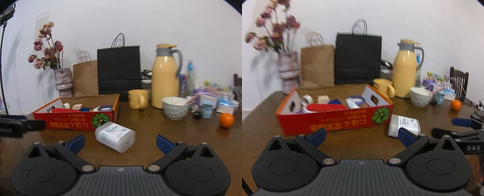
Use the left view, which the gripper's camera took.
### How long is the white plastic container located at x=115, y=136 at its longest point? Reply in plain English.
The longest visible dimension of the white plastic container located at x=115, y=136 is 9.8 cm.

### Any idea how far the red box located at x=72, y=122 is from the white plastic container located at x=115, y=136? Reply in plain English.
The red box located at x=72, y=122 and the white plastic container located at x=115, y=136 are 17.3 cm apart.

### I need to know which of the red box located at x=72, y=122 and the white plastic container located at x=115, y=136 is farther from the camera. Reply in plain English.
As for the red box located at x=72, y=122 and the white plastic container located at x=115, y=136, the farther away is the red box.

